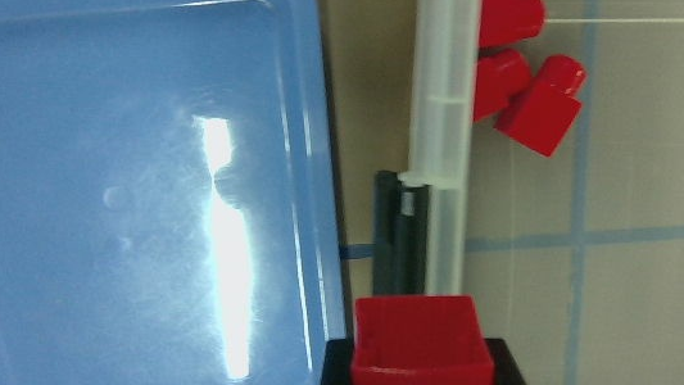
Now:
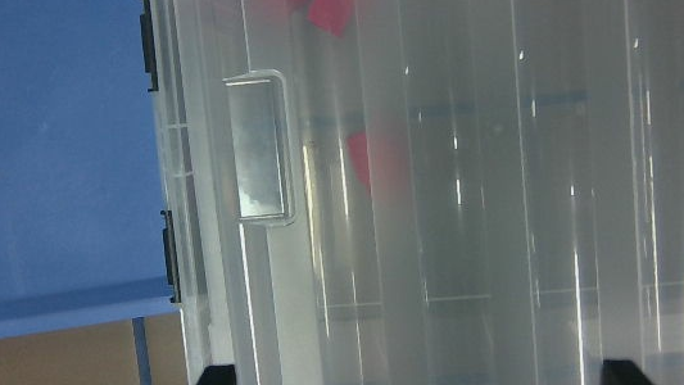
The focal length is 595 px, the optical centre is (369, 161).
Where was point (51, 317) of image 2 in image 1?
out of view
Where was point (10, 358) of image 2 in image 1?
out of view
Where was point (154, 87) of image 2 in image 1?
hidden
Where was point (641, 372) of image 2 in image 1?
on the gripper
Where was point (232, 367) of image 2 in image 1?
on the gripper
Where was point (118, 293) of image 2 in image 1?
out of view
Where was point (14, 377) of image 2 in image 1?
out of view
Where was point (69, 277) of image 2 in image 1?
out of view
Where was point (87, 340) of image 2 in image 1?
out of view
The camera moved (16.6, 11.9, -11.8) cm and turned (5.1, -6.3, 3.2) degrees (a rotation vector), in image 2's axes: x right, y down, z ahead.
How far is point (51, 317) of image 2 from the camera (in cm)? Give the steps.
Same point in image 1: out of view, so can't triangulate
Estimated depth ≈ 48.6 cm
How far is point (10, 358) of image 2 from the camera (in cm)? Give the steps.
Same point in image 1: out of view, so can't triangulate
Estimated depth ≈ 51.6 cm
